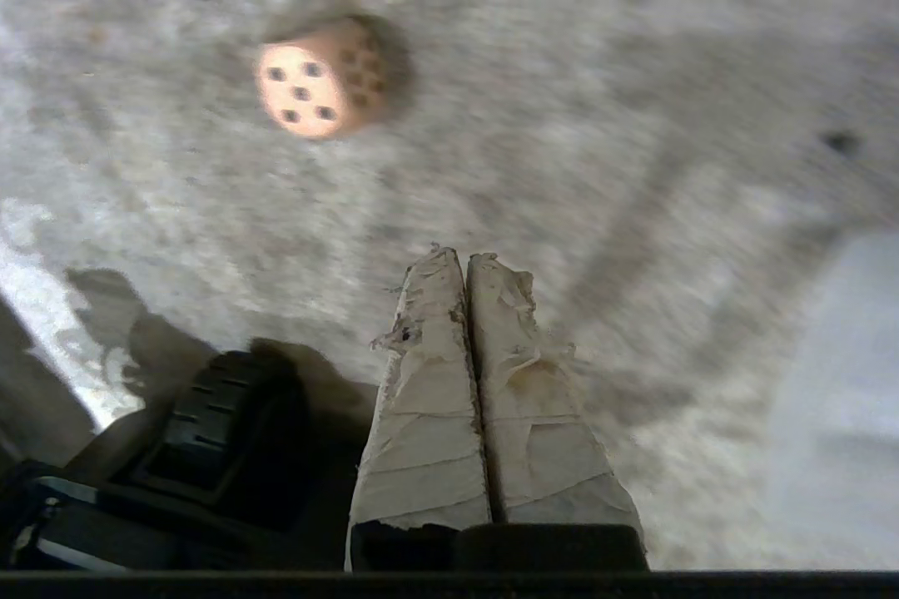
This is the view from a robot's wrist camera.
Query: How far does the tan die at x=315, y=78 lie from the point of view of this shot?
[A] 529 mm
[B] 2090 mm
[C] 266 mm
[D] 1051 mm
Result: C
